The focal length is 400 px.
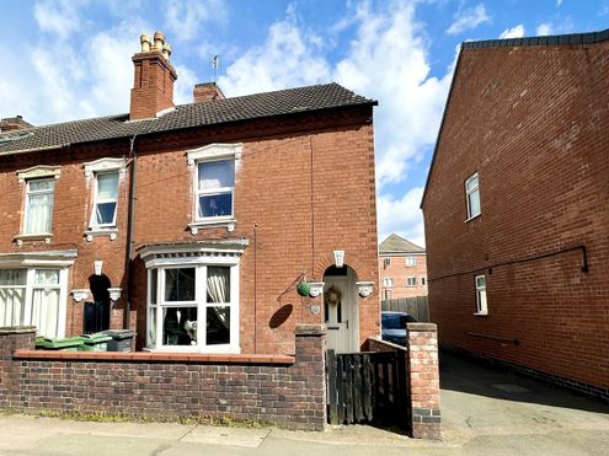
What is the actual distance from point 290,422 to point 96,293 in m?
7.67

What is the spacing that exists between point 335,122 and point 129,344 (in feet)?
23.7

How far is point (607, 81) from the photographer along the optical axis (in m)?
7.52

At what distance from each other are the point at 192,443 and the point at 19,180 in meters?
10.7

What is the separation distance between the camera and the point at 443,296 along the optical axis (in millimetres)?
16578

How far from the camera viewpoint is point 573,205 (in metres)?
8.31

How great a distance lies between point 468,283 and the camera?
14.0 metres

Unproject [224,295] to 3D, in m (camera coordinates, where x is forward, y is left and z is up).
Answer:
(9.39, 1.88, -1.59)

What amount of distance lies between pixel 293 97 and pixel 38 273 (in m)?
8.62

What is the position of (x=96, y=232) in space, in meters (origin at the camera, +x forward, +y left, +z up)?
(10.93, 5.67, -0.14)

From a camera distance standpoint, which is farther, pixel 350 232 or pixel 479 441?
pixel 350 232

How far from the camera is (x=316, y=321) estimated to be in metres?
8.93

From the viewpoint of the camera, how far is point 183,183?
10.6m

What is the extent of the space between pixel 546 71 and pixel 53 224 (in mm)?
13288

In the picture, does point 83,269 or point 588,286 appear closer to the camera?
point 588,286

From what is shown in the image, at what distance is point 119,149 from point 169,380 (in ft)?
24.8

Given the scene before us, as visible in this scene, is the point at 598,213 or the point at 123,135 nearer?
the point at 598,213

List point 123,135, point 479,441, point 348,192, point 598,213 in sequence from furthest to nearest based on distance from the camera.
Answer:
point 123,135 > point 348,192 > point 598,213 > point 479,441

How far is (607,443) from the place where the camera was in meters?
5.45

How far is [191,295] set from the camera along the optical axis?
30.5 ft

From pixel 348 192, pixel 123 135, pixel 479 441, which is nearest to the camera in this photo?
pixel 479 441

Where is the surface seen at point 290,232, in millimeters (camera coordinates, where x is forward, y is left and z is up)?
(9559, 325, -122)

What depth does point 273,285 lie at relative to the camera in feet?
30.7
